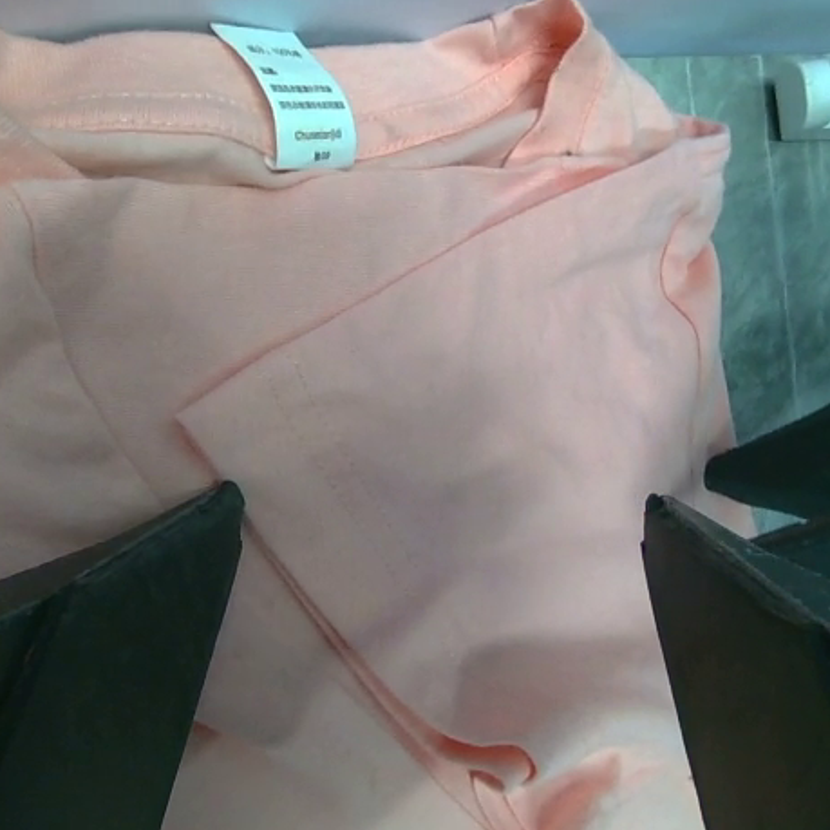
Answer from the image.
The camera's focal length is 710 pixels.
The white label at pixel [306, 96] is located 98 millimeters from the end effector's fingertips.
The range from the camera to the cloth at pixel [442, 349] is 189 millimeters.
